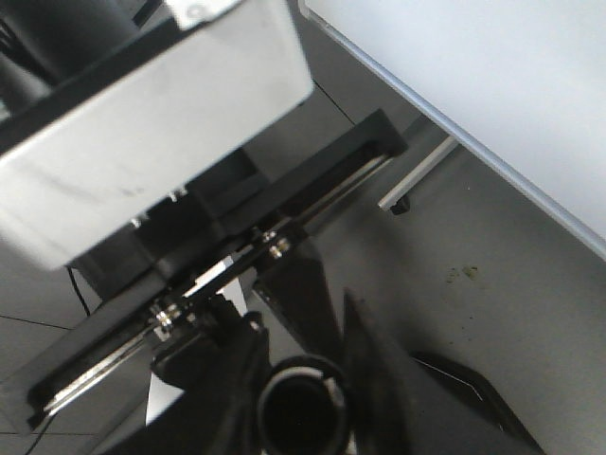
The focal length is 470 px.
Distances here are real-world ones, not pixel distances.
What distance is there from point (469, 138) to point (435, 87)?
0.223 feet

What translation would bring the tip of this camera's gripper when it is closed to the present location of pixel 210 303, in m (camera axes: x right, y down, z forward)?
(-0.032, -0.004, 0.033)

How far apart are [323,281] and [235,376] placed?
0.246ft

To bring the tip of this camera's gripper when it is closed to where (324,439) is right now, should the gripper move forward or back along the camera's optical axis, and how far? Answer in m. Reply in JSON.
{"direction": "back", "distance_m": 0.031}

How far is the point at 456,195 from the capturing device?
115.2cm

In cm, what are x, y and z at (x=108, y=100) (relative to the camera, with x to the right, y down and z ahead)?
(-3.2, -2.0, 7.9)

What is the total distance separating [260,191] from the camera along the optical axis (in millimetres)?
151

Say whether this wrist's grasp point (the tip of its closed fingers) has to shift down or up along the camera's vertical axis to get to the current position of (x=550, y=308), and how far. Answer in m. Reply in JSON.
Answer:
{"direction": "down", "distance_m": 0.153}

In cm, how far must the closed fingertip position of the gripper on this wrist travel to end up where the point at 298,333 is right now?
3.8

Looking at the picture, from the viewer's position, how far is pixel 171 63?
8.2 centimetres

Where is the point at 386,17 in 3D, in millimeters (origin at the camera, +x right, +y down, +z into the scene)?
(99, -227, 537)

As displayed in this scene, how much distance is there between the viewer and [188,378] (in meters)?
0.148

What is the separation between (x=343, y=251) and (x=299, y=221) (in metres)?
1.114

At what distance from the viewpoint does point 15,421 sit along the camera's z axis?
149 millimetres

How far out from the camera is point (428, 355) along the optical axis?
1.032 metres

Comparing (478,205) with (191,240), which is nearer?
(191,240)

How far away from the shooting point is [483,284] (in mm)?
1042

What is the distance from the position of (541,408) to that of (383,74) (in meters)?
0.721

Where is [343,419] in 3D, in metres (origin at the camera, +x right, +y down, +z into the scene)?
(0.006, 0.029, 0.068)

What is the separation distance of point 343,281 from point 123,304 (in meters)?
1.123

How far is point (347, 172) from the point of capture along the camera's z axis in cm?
17.4

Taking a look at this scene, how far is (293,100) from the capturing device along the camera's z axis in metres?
0.095

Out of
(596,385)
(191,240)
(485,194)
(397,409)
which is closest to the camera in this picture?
(397,409)

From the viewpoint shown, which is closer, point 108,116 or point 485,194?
point 108,116

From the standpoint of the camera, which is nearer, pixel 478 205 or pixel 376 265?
pixel 478 205

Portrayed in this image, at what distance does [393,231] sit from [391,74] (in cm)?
67.9

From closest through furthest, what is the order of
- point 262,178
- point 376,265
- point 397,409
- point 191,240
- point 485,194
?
point 397,409 < point 191,240 < point 262,178 < point 485,194 < point 376,265
